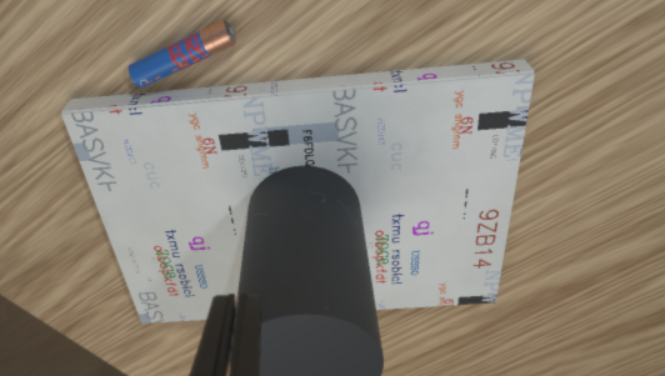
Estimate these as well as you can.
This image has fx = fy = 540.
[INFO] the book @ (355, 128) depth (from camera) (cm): 22.7
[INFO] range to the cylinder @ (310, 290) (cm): 17.6
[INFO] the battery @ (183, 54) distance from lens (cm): 20.5
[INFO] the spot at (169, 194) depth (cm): 24.1
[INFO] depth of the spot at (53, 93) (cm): 22.2
